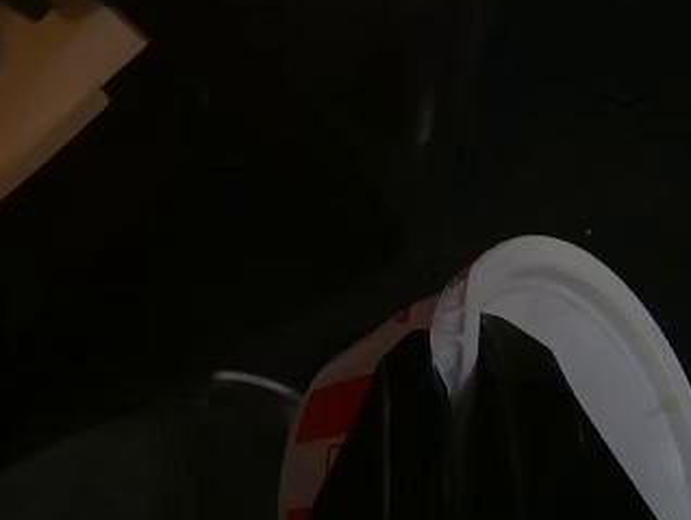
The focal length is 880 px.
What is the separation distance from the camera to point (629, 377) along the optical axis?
16.2 cm

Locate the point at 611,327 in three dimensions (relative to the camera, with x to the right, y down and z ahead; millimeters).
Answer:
(49, 12, 162)

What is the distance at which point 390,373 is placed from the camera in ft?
0.318

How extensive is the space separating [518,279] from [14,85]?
48.4 cm

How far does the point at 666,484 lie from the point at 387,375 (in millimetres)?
91

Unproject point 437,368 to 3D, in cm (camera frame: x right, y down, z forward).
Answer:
(1.0, 1.2, 10.1)

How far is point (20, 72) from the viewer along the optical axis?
0.553 meters

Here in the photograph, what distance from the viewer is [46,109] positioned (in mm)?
551

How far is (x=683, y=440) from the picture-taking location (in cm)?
16.6

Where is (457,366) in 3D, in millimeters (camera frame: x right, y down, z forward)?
(13, 12, 101)

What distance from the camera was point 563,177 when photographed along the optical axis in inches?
20.08

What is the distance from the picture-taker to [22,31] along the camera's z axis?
55.3 centimetres

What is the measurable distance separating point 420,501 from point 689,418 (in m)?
0.106

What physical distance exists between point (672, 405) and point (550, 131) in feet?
1.200

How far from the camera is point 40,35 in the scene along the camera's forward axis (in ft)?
1.810

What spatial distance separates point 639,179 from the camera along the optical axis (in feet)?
1.658
